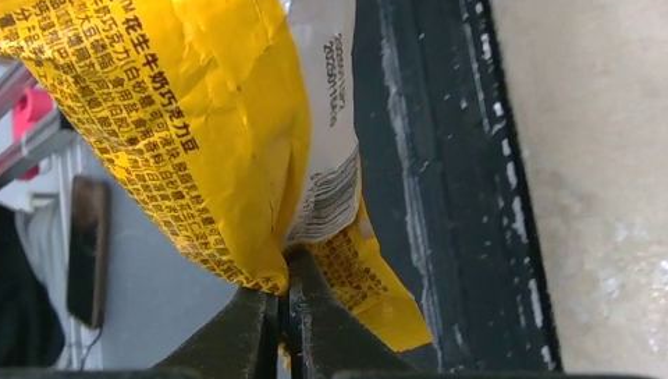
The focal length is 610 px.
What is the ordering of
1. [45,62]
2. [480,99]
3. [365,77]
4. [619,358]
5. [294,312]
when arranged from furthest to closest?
[365,77] → [480,99] → [619,358] → [294,312] → [45,62]

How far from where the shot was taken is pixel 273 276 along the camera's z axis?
11.4 centimetres

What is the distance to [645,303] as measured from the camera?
276 mm

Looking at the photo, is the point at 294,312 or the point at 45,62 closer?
the point at 45,62

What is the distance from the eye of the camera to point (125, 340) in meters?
0.60

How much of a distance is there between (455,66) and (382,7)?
0.07m

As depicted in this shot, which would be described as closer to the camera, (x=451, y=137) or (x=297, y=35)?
(x=297, y=35)

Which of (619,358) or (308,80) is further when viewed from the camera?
(619,358)

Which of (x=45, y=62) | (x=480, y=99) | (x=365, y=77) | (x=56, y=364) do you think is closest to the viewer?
(x=45, y=62)

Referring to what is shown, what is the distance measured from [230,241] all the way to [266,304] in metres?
0.01

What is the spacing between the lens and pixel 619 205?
284mm

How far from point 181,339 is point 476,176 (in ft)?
1.06

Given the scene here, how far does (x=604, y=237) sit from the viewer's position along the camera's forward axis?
28.8 cm

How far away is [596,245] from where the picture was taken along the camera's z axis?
291 millimetres

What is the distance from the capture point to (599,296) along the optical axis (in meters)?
0.29

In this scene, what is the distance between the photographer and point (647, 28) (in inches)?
10.90

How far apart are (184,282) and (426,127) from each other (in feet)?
0.92

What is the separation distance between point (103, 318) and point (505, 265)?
46.6 centimetres

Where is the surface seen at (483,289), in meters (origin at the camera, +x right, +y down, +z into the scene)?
(0.079, 0.053, 0.326)

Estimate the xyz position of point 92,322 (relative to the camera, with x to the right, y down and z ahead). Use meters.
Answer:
(-0.255, 0.140, 0.618)

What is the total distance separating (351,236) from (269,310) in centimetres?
4.0

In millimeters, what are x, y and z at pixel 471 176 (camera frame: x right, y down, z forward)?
(73, -7, 333)

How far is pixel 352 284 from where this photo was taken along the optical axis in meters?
0.14
